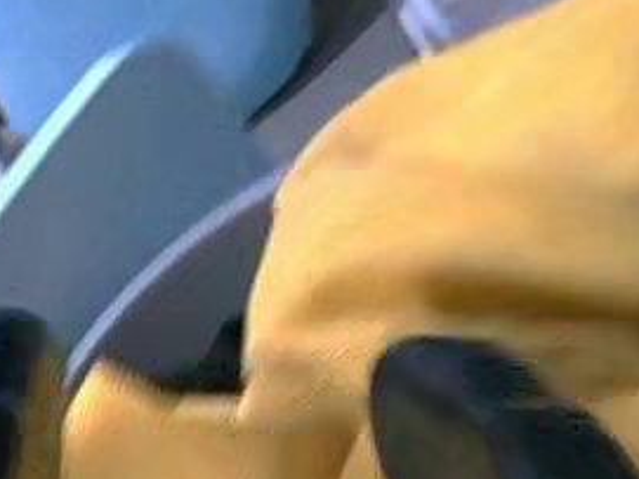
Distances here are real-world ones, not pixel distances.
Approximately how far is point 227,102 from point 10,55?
14.09 inches

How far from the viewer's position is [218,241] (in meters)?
0.430

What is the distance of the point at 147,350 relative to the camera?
0.427m

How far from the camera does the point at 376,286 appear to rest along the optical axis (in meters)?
0.177

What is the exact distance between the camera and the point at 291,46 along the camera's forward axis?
79.7 cm

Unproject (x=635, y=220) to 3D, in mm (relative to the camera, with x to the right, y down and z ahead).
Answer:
(57, -3, 188)

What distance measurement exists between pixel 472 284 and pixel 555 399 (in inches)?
3.53

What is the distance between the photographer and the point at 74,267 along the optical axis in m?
0.449

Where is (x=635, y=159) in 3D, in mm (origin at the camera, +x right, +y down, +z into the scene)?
(64, -16, 210)

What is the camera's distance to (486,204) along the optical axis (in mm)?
189

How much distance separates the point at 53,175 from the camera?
0.449 metres

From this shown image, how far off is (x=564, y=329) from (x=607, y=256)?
0.054 feet

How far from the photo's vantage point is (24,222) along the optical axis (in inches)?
17.22

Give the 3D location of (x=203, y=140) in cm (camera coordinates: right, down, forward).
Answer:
(-6.2, -5.2, 50.3)

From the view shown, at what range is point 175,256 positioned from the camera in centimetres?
43.0
